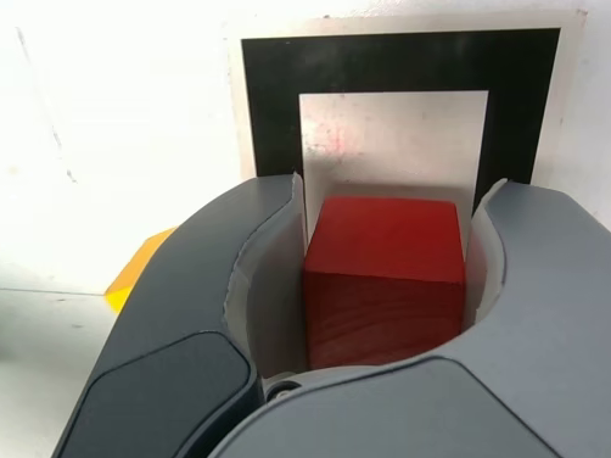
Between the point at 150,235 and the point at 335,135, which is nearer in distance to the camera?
the point at 335,135

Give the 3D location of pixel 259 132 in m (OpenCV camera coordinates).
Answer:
(-0.016, -0.035, 0.169)

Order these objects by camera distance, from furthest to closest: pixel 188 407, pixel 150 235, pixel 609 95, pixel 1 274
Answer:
pixel 1 274, pixel 150 235, pixel 609 95, pixel 188 407

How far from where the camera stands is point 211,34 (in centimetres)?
15.4

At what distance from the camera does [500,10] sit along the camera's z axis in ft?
0.457

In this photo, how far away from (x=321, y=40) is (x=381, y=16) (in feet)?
0.065

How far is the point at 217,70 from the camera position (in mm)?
160

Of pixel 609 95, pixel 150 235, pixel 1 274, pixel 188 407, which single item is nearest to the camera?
pixel 188 407

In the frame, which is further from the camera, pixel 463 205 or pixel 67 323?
pixel 67 323

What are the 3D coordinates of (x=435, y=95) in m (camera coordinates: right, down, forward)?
(0.042, -0.044, 0.155)

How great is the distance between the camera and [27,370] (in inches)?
10.19

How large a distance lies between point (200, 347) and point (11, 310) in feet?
0.688

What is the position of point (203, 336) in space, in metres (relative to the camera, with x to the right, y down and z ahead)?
(-0.016, 0.017, 0.075)

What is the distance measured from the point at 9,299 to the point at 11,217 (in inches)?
2.01

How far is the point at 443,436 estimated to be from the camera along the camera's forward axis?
5.4 centimetres

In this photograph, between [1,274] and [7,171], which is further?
[1,274]

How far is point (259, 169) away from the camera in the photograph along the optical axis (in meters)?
0.177

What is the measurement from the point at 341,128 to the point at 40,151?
11.9cm

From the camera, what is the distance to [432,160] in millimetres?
166

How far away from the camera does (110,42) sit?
0.160m

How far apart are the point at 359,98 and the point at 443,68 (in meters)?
0.028

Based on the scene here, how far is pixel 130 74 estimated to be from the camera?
165 millimetres

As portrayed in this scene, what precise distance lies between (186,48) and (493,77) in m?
0.100
